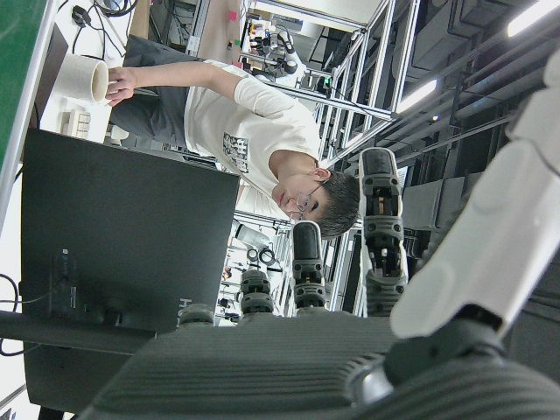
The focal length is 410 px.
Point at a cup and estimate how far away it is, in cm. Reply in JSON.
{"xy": [82, 79], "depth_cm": 78.1}
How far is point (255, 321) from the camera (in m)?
0.122
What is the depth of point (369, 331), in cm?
11.3
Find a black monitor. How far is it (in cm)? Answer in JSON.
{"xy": [131, 225], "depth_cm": 61.7}
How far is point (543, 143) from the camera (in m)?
0.083
